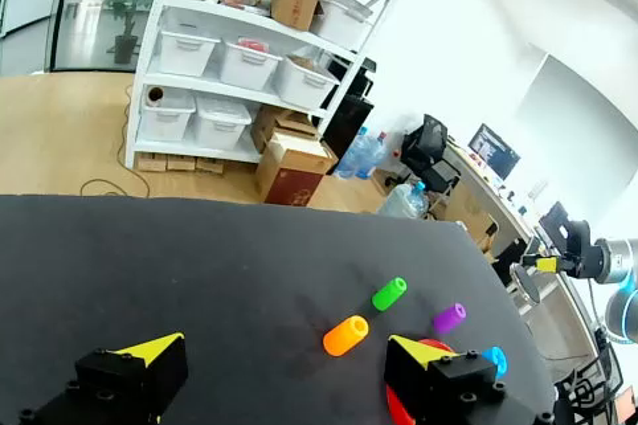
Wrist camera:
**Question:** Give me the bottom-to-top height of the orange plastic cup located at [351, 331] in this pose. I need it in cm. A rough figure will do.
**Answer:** 5 cm

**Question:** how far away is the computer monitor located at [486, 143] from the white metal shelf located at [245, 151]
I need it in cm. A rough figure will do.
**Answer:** 232 cm

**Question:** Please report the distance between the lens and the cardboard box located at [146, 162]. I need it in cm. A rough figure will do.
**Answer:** 138 cm

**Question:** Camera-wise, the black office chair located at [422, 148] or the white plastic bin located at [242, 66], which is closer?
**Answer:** the white plastic bin

